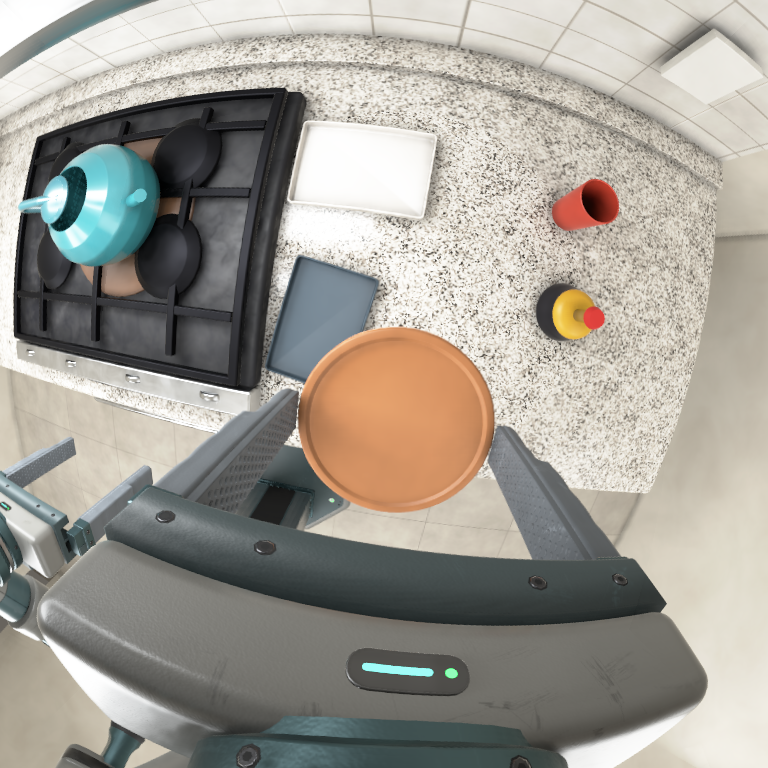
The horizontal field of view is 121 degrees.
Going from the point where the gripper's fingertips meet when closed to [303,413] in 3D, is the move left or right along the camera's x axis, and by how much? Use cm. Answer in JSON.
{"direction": "left", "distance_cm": 5.3}

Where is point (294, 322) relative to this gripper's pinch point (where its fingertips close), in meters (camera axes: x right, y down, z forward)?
(-0.155, -0.127, 0.377)

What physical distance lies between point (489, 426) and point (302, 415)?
0.352 feet

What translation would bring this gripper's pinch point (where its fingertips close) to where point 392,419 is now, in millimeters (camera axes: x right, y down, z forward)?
(-2, -5, -3)

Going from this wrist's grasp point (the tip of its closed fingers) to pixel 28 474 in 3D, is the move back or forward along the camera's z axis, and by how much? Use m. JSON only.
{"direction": "forward", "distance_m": 0.056}

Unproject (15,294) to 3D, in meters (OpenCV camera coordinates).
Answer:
(-0.875, -0.213, 0.522)

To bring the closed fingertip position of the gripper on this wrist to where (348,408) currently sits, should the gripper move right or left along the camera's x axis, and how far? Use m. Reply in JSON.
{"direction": "left", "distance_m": 0.027}

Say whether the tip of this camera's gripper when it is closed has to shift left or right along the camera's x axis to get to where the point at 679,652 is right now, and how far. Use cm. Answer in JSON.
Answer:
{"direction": "right", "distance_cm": 5.2}

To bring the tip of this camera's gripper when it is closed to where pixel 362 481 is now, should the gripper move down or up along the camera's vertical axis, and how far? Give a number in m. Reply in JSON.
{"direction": "down", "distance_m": 0.034}

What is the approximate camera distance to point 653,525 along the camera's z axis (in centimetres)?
145.6

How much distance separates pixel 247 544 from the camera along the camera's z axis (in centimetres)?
6.5

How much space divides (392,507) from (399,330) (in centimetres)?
10.8

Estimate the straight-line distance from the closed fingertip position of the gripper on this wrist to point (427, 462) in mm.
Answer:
28

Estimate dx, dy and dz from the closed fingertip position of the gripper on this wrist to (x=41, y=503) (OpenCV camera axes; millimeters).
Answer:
(-319, 84, 6)

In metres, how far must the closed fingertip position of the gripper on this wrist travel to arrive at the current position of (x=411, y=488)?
0.041

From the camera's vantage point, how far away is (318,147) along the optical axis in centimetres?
50.6

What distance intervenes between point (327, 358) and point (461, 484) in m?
0.109

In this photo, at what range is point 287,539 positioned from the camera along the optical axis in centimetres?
7.0

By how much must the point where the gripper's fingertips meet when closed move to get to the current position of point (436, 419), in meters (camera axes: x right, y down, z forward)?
(0.023, -0.005, -0.004)

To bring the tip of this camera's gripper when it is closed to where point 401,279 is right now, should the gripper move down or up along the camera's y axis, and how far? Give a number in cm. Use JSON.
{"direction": "up", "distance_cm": 19.2}
